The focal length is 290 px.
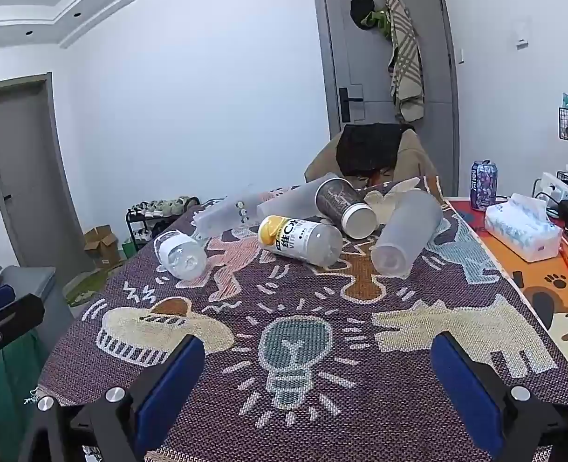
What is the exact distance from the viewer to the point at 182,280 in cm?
46.2

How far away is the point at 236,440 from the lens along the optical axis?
19.1cm

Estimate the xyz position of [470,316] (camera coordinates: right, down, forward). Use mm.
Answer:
(212, 96, 267)

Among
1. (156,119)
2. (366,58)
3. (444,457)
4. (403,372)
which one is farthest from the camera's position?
(156,119)

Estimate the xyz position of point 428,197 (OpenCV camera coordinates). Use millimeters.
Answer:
(233, -57, 424)

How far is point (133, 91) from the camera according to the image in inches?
74.90

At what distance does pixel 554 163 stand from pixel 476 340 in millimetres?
1007

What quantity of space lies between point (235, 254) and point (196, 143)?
174.6 cm

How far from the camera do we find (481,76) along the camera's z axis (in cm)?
114.4

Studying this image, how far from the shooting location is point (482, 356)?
212 millimetres

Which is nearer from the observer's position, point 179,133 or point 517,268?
point 517,268

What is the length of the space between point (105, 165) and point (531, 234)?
282.6cm

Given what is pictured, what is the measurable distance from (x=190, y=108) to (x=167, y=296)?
6.140ft

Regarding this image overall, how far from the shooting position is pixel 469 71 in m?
1.265

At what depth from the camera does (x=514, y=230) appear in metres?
0.366

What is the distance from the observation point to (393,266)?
1.206 ft

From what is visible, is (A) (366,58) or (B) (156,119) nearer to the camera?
(A) (366,58)

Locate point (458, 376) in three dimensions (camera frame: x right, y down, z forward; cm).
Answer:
(6.1, 5.1, 7.7)

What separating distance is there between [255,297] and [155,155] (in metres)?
2.104

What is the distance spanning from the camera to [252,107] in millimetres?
1854

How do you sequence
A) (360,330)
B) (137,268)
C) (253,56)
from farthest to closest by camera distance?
(253,56)
(137,268)
(360,330)

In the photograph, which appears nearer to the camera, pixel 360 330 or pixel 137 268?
pixel 360 330

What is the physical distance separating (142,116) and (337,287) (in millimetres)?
2250
